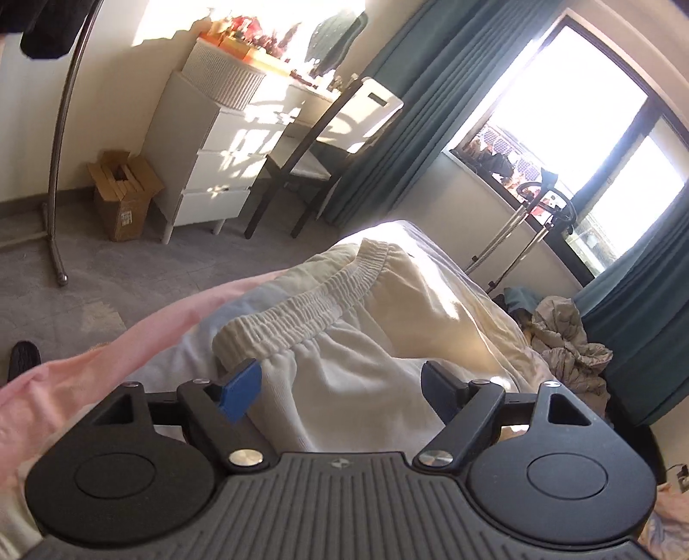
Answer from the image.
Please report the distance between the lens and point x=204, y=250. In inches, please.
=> 49.7 in
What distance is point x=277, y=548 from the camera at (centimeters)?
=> 3.8 cm
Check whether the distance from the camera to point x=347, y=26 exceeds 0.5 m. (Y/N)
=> Y
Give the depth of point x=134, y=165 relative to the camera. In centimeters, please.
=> 101.3 cm
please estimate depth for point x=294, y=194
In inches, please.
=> 80.5 in
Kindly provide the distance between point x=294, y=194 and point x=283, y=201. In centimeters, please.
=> 17.4 cm
